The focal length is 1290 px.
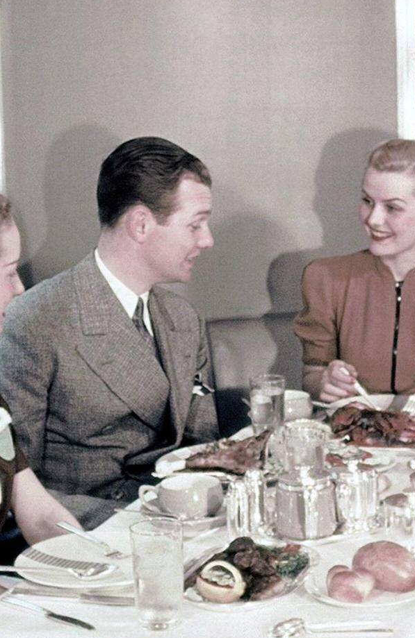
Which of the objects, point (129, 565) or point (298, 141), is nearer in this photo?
point (129, 565)

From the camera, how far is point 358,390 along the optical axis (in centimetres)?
277

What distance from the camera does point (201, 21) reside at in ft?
13.1

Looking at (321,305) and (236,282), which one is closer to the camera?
(321,305)

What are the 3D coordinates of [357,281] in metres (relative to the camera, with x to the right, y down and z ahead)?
(0.36, -0.09, 3.05)

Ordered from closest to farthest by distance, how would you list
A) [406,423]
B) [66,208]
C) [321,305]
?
[406,423] → [321,305] → [66,208]

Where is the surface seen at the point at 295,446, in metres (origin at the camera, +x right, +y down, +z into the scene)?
(0.15, 0.22, 2.20)

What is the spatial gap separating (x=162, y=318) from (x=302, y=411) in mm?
466

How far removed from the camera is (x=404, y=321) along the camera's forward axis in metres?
2.99

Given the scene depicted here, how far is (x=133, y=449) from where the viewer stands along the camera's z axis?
272 centimetres

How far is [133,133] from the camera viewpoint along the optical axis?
400cm

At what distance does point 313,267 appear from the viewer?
309cm

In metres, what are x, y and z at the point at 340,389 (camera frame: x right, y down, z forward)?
(0.29, 0.15, 2.79)

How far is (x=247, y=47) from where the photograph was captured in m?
4.03

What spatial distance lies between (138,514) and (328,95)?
7.40ft

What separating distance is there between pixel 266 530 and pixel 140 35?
7.61ft

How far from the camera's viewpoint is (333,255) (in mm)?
4125

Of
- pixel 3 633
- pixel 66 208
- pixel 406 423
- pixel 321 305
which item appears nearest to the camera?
pixel 3 633

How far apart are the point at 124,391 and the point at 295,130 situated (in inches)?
64.8

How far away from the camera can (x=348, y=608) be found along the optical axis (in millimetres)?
1689

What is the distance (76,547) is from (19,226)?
6.66ft

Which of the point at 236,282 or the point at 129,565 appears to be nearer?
the point at 129,565

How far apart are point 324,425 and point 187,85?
1852 mm
